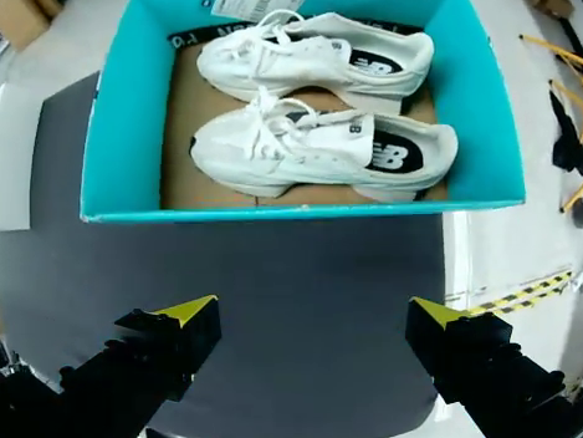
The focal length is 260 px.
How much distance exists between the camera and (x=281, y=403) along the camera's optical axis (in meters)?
0.328

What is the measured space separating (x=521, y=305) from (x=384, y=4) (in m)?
1.637

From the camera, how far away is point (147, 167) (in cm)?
29.7

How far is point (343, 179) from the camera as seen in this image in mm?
238

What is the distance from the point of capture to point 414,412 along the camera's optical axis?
316mm

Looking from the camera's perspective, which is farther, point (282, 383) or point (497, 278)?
point (497, 278)

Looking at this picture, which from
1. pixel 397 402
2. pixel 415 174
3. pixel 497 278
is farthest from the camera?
pixel 497 278

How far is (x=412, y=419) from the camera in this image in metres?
0.316

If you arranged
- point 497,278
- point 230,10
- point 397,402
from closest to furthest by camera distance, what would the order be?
point 230,10 < point 397,402 < point 497,278

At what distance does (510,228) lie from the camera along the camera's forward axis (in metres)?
1.039

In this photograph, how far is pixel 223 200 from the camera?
328 millimetres

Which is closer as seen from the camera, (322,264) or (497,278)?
(322,264)

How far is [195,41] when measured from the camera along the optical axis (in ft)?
1.072

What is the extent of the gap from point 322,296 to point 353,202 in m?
0.126

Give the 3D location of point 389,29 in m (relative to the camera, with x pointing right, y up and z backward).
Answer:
(0.141, 0.283, -0.298)

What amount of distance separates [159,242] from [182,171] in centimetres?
10.4

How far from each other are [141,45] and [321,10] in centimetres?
24.2

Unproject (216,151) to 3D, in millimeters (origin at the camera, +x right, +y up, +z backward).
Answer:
(-81, 72, -270)

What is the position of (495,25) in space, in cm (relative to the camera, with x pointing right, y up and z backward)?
(137.9, 133.7, -101.9)

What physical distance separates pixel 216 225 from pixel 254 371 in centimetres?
21.2

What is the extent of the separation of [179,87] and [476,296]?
4.723 feet

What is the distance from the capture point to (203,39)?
32.3 cm

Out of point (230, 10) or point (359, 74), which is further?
point (230, 10)
